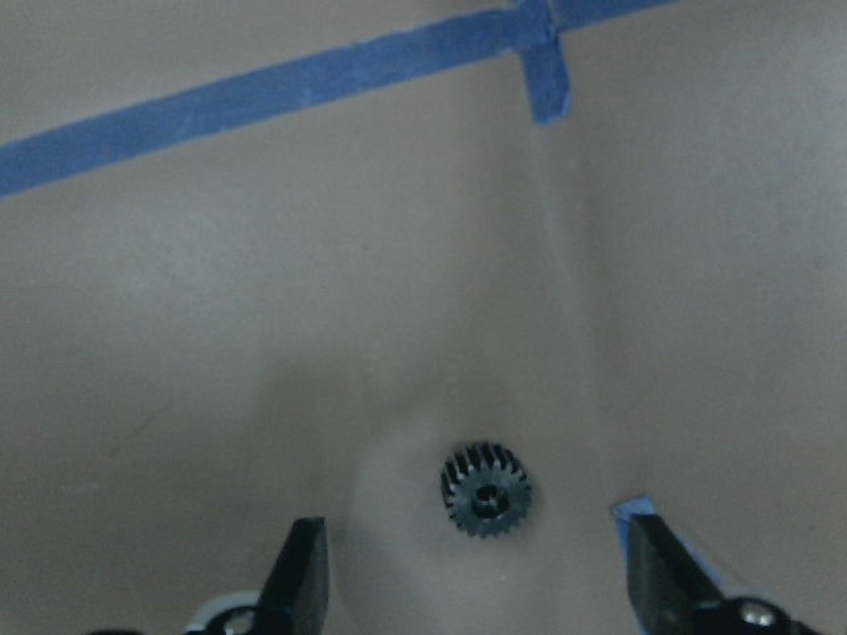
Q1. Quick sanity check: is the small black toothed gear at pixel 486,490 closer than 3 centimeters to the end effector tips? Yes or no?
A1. yes

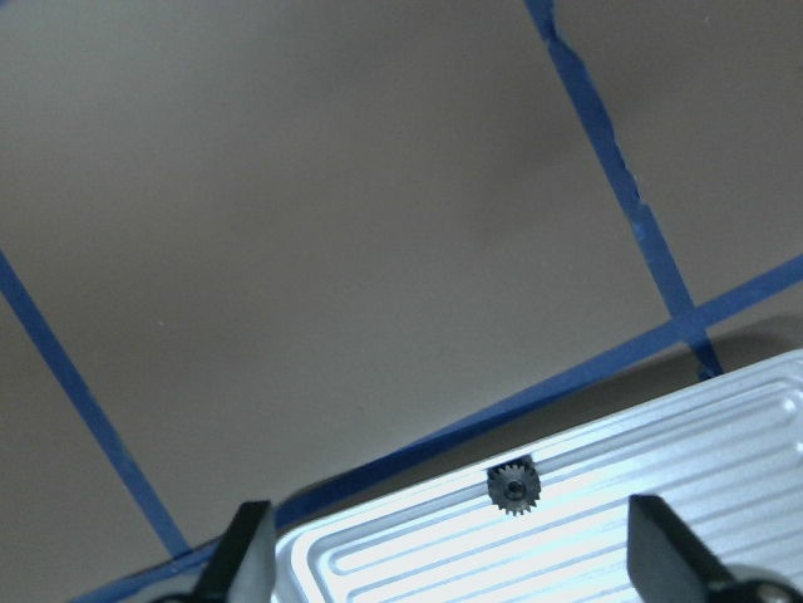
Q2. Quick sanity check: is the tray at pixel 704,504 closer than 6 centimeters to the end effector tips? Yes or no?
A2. no

